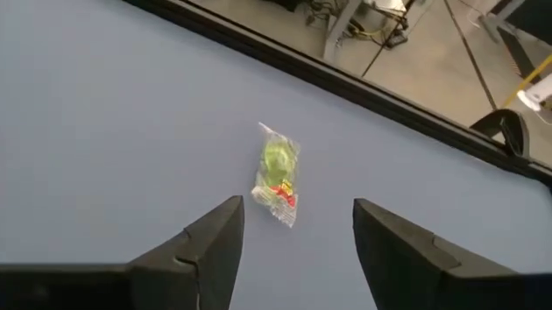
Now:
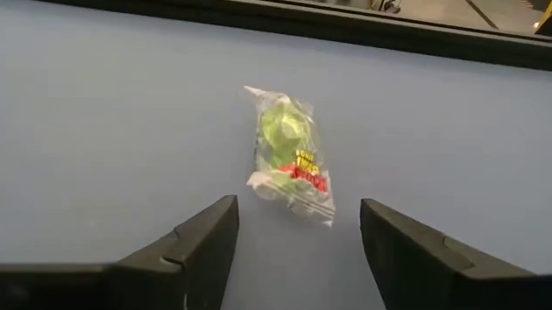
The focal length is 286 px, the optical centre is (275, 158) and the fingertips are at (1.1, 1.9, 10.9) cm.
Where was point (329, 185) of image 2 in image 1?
[296, 202]
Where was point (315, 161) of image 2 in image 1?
[292, 187]
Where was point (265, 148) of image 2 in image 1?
[264, 170]
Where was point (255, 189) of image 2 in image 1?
[255, 197]
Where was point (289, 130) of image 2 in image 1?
[283, 161]
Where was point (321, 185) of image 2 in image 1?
[291, 202]
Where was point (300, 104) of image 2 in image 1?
[292, 146]
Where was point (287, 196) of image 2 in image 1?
[271, 204]
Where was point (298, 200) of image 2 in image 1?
[276, 208]
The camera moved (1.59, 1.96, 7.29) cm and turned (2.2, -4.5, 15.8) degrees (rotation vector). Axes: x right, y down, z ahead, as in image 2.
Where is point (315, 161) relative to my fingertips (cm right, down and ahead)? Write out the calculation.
Same point in image 1: (292, 187)
Lens distortion: small
Corrected for the turn = (292, 187) rotated by (-2.2, 4.5, -15.8) degrees = (323, 189)
Parallax in y = 189 - 161 = 28 px
Pixels from centre = 189 - 158 = 31 px
Depth = (focal length * move down - pixels from centre * move ahead) / parallax = (286 * 1.96 - 31 * 7.29) / 28 = (560.56 - 225.99) / 28 = 334.57 / 28 = 11.9 cm
Right of the camera = (x - centre x) * depth / focal length = (315 - 275) * 11.9 / 286 = 1.7 cm
Down from the camera = (y - centre y) * depth / focal length = (161 - 158) * 11.9 / 286 = 0.1 cm
From the fingertips = (right, down, depth) - fingertips = (1.7, 0.1, 11.9) - (1.1, 1.9, 10.9) = (0.6, -1.8, 1.0) cm
Is that point where the fingertips would close? no
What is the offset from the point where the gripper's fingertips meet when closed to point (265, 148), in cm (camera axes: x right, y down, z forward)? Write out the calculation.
Same point in image 1: (264, 170)
Lens distortion: small
Corrected for the turn = (264, 170) rotated by (-2.2, 4.5, -15.8) degrees = (291, 180)
Parallax in y = 180 - 148 = 32 px
Pixels from centre = 180 - 158 = 22 px
Depth = (focal length * move down - pixels from centre * move ahead) / parallax = (286 * 1.96 - 22 * 7.29) / 32 = (560.56 - 160.38) / 32 = 400.18 / 32 = 12.5 cm
Right of the camera = (x - centre x) * depth / focal length = (265 - 275) * 12.5 / 286 = -0.4 cm
Down from the camera = (y - centre y) * depth / focal length = (148 - 158) * 12.5 / 286 = -0.4 cm
From the fingertips = (right, down, depth) - fingertips = (-0.4, -0.4, 12.5) - (1.1, 1.9, 10.9) = (-1.5, -2.3, 1.6) cm
Is that point where the fingertips would close? no
